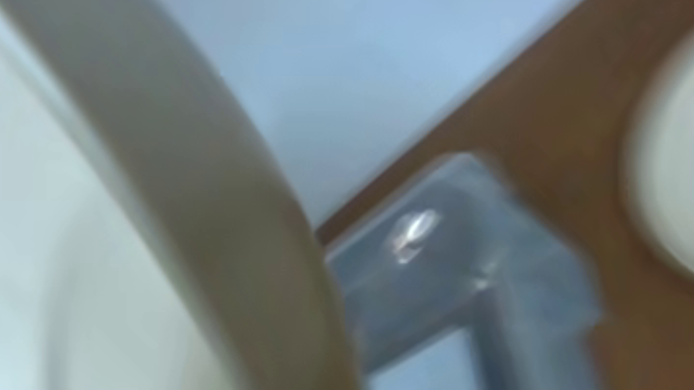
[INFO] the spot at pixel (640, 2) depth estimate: 20.6 inches
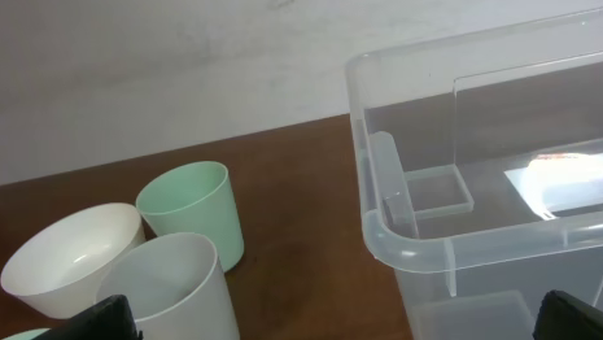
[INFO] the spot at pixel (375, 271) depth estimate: 13.2 inches
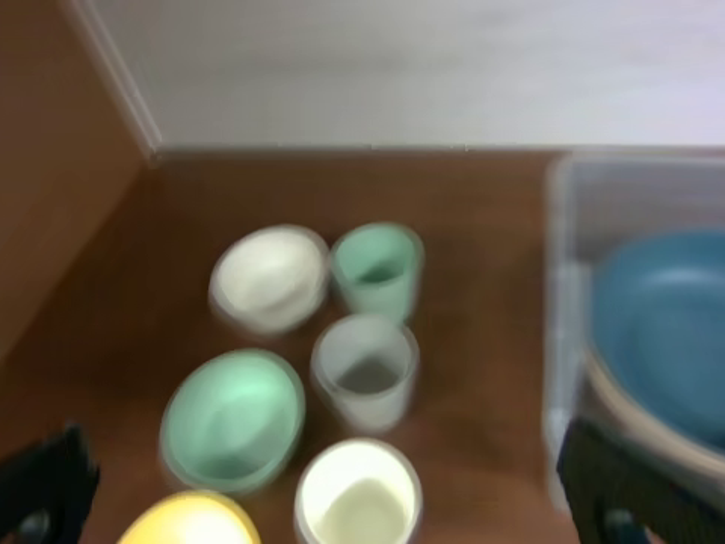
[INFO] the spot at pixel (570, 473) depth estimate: 3.7 inches
